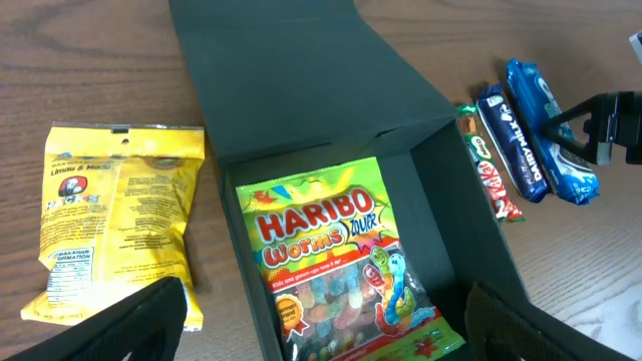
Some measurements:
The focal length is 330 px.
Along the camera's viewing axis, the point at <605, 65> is 19.8 inches out.
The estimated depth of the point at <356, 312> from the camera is 10.5 inches.
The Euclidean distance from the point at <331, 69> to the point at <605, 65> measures 19.1 inches.
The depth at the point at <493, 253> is 10.7 inches.
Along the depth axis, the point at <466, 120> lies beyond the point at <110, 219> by 5.6 inches.
